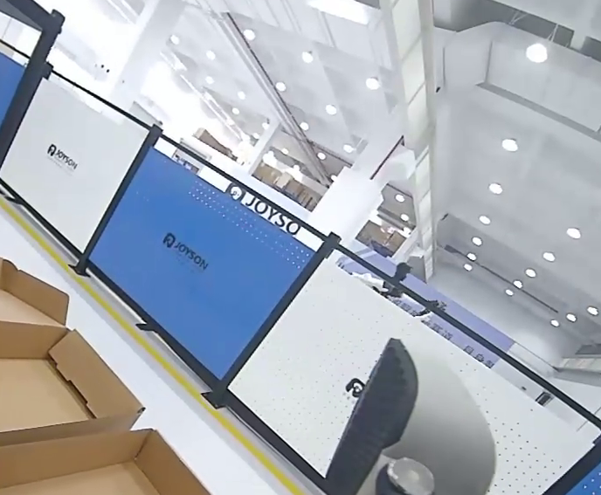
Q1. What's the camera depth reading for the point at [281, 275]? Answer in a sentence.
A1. In camera coordinates, the point at [281, 275] has a depth of 107 centimetres.

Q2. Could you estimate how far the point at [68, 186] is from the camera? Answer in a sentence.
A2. The camera sees the point at [68, 186] at a depth of 133 centimetres.

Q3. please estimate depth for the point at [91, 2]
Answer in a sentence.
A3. Along the camera's viewing axis, the point at [91, 2] is 540 centimetres out.

